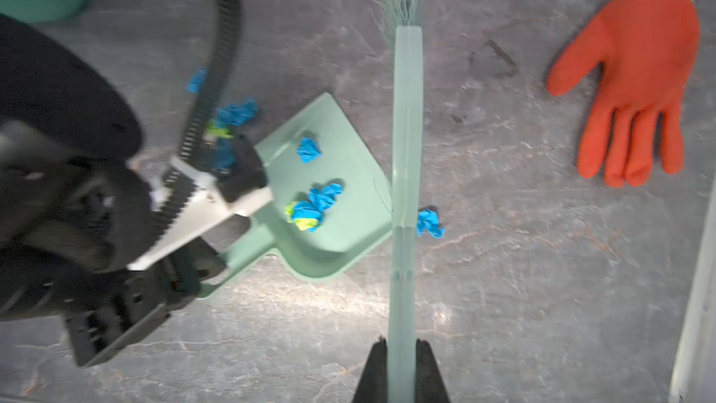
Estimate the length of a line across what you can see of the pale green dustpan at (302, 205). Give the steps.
Physical size ≈ 17.0 cm
Edge pixels: (227, 264), (370, 153)
Apparent size = √((370 - 227)² + (264 - 153)²) = 181 px
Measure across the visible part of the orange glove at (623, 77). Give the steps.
Physical size ≈ 11.6 cm
Edge pixels: (552, 69), (684, 85)
Apparent size = √((684 - 552)² + (85 - 69)²) = 133 px
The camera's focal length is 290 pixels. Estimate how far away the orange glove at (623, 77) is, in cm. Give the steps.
Distance from the camera = focal length · physical size / apparent size = 290 · 11.6 / 133 = 25.3 cm
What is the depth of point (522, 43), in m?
0.28
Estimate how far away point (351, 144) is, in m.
0.29
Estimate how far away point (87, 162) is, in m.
0.10
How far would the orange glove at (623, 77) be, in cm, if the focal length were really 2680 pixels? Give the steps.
Distance from the camera = focal length · physical size / apparent size = 2680 · 11.6 / 133 = 233.7 cm
